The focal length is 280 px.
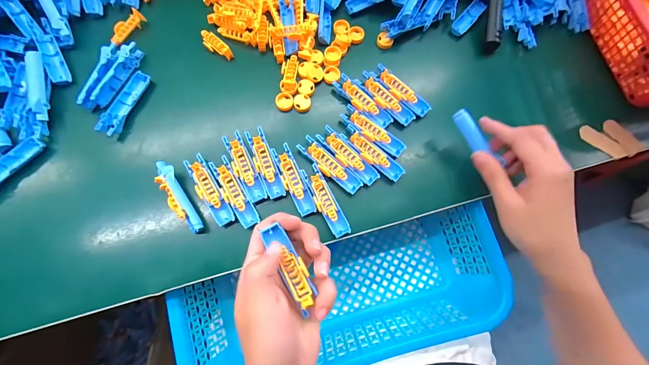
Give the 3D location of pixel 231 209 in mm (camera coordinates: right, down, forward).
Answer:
(-91, 26, 277)

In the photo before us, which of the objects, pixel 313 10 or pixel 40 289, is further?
pixel 313 10

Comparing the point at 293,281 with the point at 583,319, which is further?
the point at 583,319

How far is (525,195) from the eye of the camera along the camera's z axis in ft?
0.79

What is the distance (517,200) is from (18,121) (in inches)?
19.71

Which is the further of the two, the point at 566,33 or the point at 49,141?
the point at 566,33

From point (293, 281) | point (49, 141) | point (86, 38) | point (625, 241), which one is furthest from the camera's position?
point (625, 241)

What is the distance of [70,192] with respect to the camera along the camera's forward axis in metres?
0.28

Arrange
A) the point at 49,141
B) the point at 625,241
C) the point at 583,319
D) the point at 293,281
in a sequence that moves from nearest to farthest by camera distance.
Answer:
the point at 293,281 < the point at 583,319 < the point at 49,141 < the point at 625,241

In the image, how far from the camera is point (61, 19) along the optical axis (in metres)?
0.32

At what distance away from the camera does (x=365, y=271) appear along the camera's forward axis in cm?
38.4

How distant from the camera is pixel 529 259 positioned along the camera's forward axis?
0.829ft

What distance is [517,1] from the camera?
1.125 ft

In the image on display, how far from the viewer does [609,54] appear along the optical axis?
1.081 feet

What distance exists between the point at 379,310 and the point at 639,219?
1.25 meters

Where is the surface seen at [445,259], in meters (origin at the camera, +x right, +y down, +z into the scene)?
(0.164, 0.105, 0.382)

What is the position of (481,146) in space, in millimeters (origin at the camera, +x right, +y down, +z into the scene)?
(149, -34, 267)

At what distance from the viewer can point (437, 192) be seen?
0.30 metres

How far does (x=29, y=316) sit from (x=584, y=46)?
0.67 m

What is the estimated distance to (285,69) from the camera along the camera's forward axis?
1.044 ft

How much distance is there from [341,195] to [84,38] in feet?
1.17

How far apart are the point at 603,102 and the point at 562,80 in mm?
60

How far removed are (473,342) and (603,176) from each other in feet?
3.45
